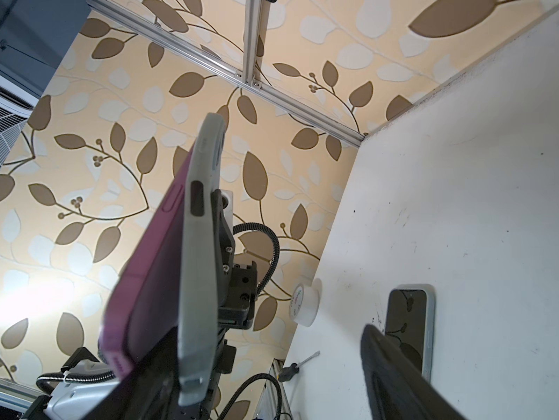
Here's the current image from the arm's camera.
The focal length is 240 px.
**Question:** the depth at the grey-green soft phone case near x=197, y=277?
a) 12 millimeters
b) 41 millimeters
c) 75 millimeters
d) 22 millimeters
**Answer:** c

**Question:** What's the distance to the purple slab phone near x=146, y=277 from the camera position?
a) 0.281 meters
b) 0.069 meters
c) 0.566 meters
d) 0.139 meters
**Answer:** b

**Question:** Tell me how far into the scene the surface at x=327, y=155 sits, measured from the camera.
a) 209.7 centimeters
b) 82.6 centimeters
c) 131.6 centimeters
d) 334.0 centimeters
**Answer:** b

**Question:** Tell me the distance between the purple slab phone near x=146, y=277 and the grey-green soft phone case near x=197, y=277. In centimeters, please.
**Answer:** 1.5 centimeters

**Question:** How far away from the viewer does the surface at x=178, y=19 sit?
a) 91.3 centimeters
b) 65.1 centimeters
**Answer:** b

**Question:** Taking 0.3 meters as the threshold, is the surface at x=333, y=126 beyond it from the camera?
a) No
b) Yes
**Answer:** b

